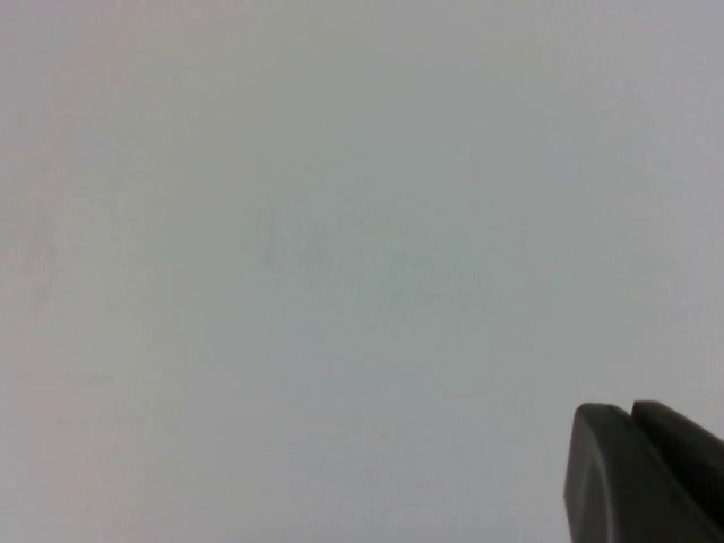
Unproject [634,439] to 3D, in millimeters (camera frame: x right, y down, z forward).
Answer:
(38, 23, 97)

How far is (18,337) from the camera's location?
1.287ft

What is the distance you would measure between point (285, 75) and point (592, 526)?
34.3 centimetres

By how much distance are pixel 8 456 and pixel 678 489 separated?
0.392 meters

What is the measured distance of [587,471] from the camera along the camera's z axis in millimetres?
105

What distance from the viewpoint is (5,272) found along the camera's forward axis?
39.5cm

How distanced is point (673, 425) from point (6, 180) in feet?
1.294

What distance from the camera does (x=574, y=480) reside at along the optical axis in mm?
113

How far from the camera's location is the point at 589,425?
4.17 inches

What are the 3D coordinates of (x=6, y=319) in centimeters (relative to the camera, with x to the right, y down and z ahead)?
(-20.3, 2.3, 39.3)

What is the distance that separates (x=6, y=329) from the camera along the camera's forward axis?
1.287ft

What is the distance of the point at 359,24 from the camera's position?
40.0 cm

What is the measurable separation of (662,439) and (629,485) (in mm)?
19

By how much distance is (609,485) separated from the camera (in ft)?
0.290

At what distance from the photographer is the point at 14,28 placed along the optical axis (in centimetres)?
40.1

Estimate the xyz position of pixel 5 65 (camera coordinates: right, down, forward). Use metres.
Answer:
(-0.208, -0.123, 0.400)
